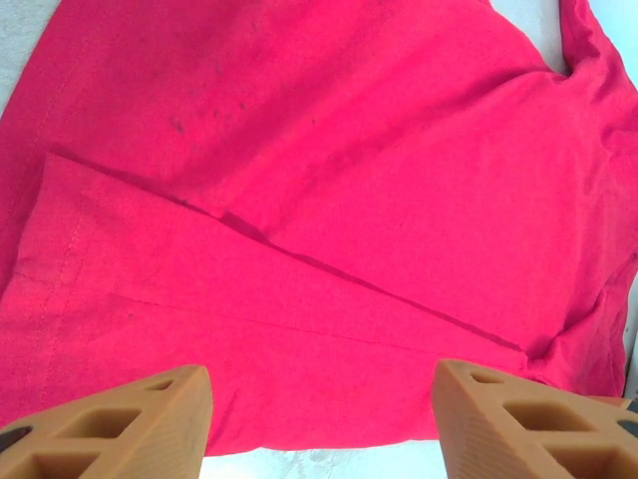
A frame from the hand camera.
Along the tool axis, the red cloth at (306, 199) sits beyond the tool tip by 13.6 centimetres.
